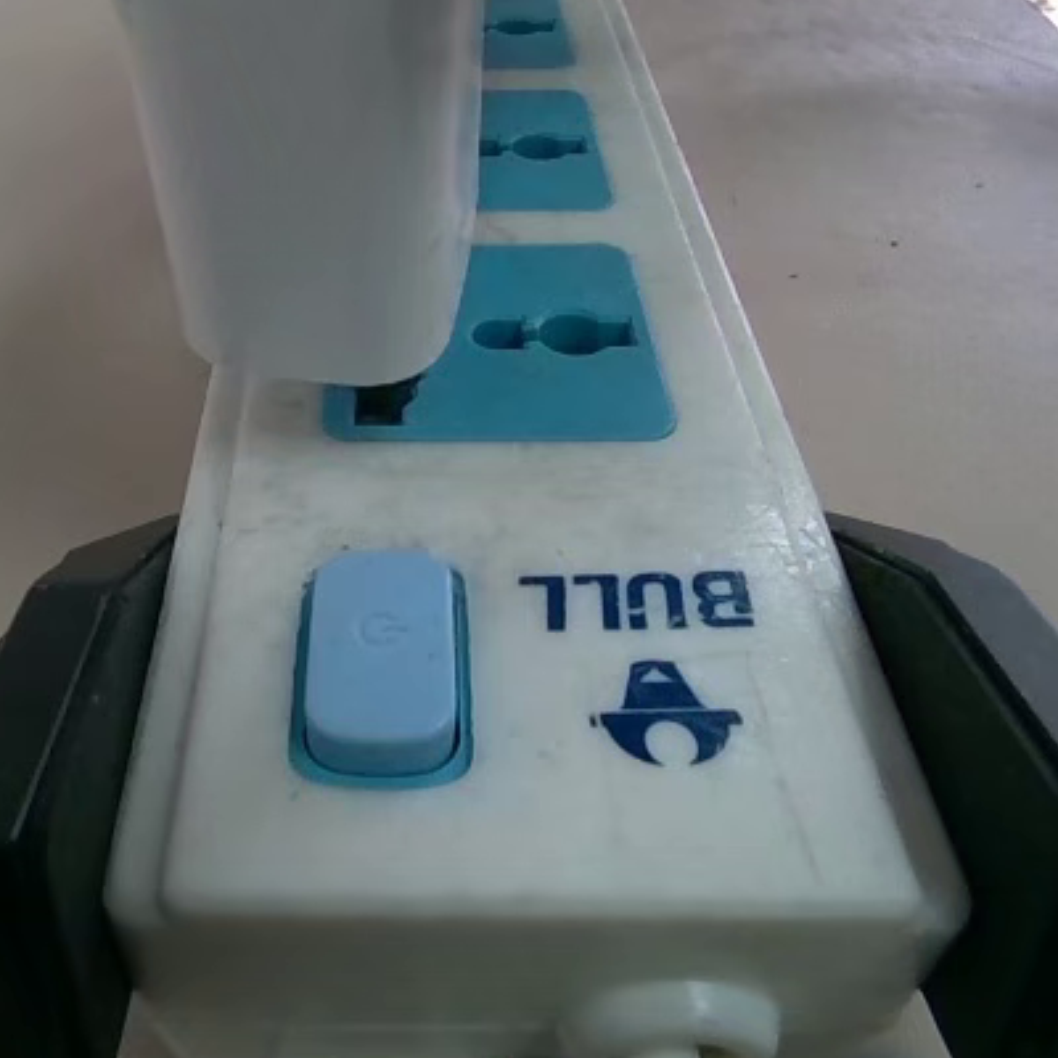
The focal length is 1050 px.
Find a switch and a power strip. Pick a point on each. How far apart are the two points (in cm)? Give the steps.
Switch: at (382, 654), depth ≈ 7.6 cm
Power strip: at (678, 860), depth ≈ 6.7 cm
Gap across the image ≈ 2.3 cm
Depth gap = 7.6 − 6.7 = 0.9 cm
Straight-line distance = √(gap across the image² + depth gap²) = √(2.3² + 0.9²) = 2.5 cm
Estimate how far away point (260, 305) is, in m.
0.082
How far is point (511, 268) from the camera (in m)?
0.115
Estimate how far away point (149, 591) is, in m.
0.085
